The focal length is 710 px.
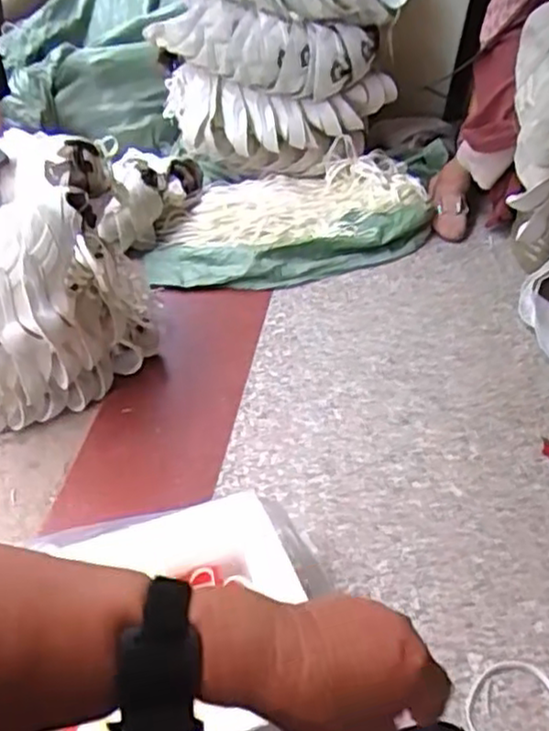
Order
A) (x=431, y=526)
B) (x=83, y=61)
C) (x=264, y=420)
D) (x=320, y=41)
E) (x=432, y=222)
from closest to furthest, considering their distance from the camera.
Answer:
(x=431, y=526), (x=264, y=420), (x=320, y=41), (x=432, y=222), (x=83, y=61)

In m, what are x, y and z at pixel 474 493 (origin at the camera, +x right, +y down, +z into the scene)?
(0.300, 0.192, 1.060)

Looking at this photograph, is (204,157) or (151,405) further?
(204,157)

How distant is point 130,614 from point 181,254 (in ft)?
3.81

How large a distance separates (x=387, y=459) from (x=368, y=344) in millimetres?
252

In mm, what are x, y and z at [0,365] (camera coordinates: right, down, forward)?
(-403, -1, 1061)

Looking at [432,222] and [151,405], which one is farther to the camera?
[432,222]

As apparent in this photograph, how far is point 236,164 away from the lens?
1.59m

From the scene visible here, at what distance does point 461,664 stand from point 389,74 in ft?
3.88

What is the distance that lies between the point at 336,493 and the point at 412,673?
2.258 feet

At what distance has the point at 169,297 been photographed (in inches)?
53.70

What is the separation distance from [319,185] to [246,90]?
10.14 inches

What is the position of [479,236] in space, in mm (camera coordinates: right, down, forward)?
(434, -272, 1485)

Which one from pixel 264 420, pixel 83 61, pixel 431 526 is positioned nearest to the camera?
pixel 431 526

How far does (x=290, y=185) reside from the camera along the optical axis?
5.125 ft

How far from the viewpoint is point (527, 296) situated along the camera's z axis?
132.0 cm

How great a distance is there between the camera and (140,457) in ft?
3.69

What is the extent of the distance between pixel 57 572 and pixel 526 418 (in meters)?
0.97

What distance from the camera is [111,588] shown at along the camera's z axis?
0.34 metres

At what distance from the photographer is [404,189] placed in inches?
58.89

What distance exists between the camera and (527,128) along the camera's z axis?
115.0 centimetres

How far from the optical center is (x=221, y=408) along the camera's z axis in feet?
3.87

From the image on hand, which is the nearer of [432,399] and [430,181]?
[432,399]
